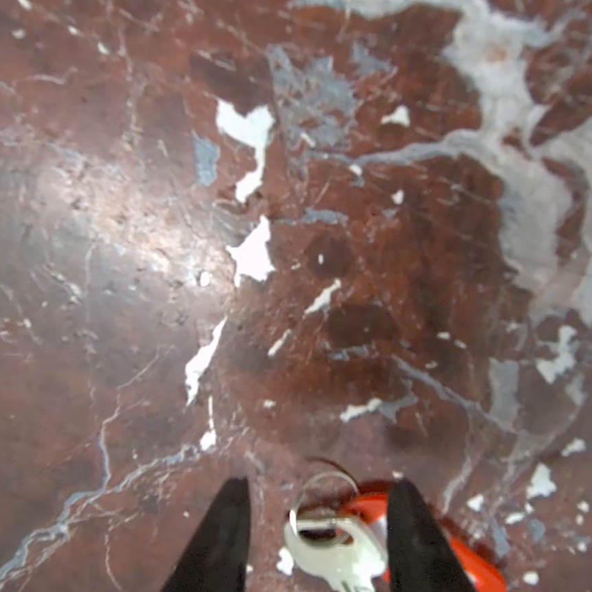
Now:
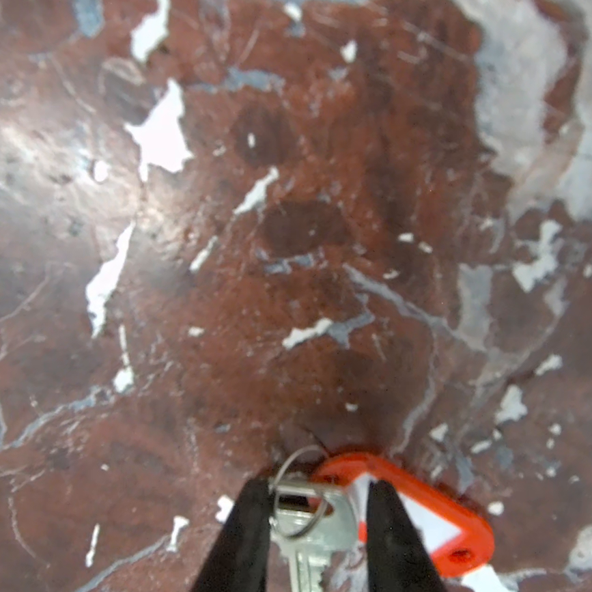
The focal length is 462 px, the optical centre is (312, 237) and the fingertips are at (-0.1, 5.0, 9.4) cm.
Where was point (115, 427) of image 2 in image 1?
[198, 480]
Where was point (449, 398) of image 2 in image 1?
[484, 472]
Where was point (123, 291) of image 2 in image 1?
[214, 369]
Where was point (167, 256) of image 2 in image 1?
[250, 343]
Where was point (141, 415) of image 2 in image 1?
[220, 471]
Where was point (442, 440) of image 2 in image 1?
[479, 509]
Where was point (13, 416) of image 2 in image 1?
[118, 466]
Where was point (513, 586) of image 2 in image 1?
out of view
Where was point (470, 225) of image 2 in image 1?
[498, 327]
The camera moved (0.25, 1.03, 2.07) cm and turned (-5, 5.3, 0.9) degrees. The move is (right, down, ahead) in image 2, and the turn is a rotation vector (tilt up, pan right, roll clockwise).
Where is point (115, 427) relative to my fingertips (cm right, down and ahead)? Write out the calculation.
Same point in image 1: (198, 480)
Lens distortion: small
With the camera's turn undone = (198, 480) rotated by (5, -5.3, -0.9) degrees = (161, 438)
Parallax in x = 161 − 115 = 46 px
Pixels from centre = 161 − 312 = -151 px
Depth = (focal length × move right − pixels from centre × move ahead) / parallax = (462 × 0.25 − (-151) × 2.07) / 46 = (115.5 − (-312.57)) / 46 = 428.07 / 46 = 9.3 cm
Right of the camera ≈ -4.0 cm
Down from the camera ≈ 3.6 cm
Offset = (right, down, depth) − fingertips = (-4.0, 3.6, 9.3) − (-0.1, 5.0, 9.4) = (-3.9, -1.4, -0.1) cm
If I closed now, would that point be between the fingertips? maybe
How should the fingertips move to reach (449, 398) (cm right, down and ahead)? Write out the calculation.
Same point in image 1: (484, 472)
Lens distortion: small, but non-square pixels can throw off triangulation
Depth ≈ 9.4 cm
Right of the camera ≈ 2.8 cm
Down from the camera ≈ 3.1 cm
Offset = (right, down, depth) − fingertips = (2.8, 3.1, 9.4) − (-0.1, 5.0, 9.4) = (2.9, -1.9, 0.0) cm
If I closed now, would that point be between the fingertips? no
